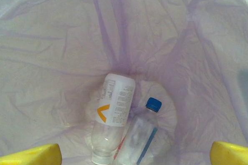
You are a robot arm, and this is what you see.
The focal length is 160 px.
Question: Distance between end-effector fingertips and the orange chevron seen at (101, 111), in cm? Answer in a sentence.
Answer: The separation between the fingertips and the orange chevron seen at (101, 111) measures 23.8 cm.

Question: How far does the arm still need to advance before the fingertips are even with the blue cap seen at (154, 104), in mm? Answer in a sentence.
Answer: The forward distance from the fingertips along the approach axis to the blue cap seen at (154, 104) is 225 mm.

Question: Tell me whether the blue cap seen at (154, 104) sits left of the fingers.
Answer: no

